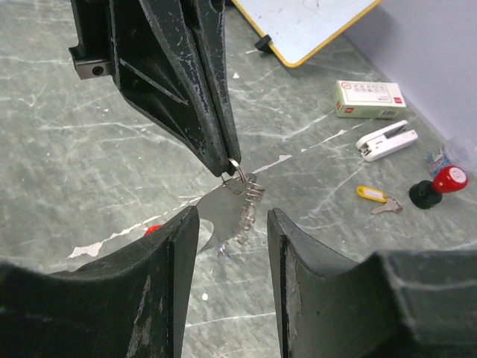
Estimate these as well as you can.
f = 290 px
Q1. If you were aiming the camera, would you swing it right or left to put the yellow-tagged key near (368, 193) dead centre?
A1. right

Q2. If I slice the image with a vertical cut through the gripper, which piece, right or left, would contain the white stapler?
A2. right

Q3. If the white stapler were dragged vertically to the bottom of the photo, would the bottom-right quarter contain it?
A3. yes

